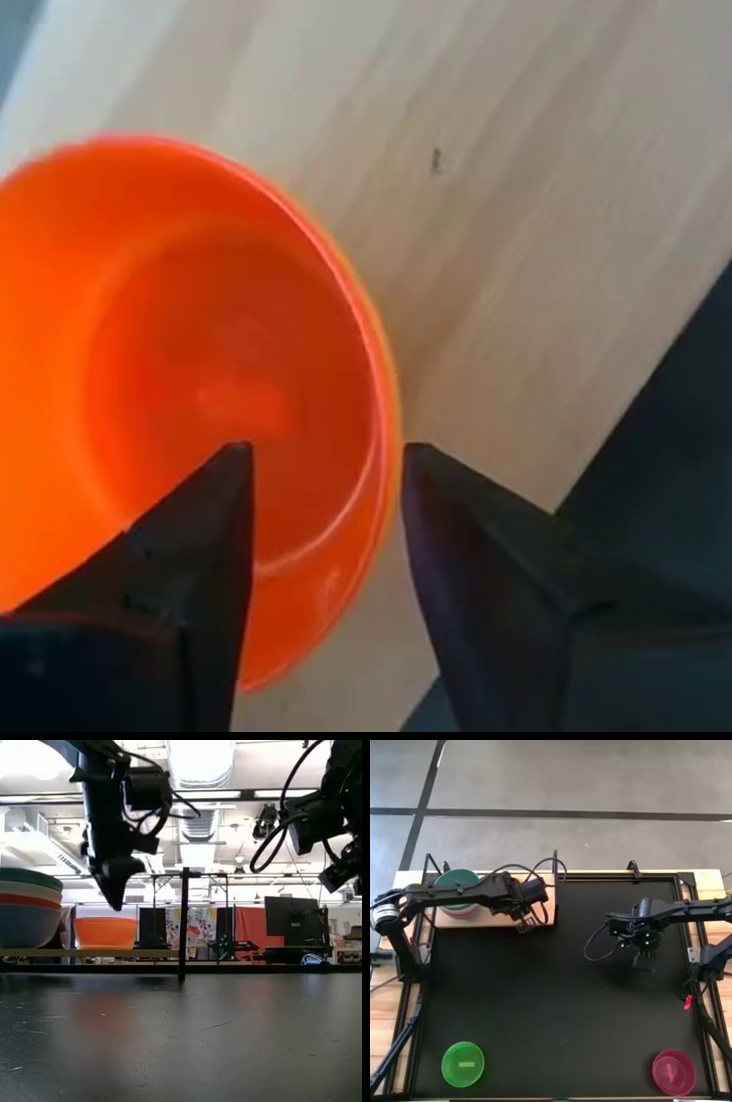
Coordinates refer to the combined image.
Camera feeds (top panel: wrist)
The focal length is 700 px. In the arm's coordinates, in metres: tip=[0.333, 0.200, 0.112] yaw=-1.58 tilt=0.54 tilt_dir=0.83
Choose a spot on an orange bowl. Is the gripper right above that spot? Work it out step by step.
Orange bowl: pixel (143, 377)
Where the gripper would land: (422, 430)
Gap right in the image: about -0.061 m
Gap up in the image: about 0.013 m
Image right, in the arm's axes = (cos(yaw), sin(yaw)) = (cos(-1.58), sin(-1.58)) = (-0.009, -1.000)
Image up, in the arm's axes = (-sin(yaw), cos(yaw)) = (1.000, -0.009)
Move = gap right * image right + gap up * image up = -0.061 * (-0.009, -1.000) + 0.013 * (1.000, -0.009) = (0.014, 0.061) m
New position = tip + move = (0.333, 0.200) + (0.014, 0.061) = (0.347, 0.261) m
Distance to move = sqrt(0.014^2 + 0.061^2) = 0.063 m
Lined up (within 0.02 m)? 0.063 >= 0.02, so no
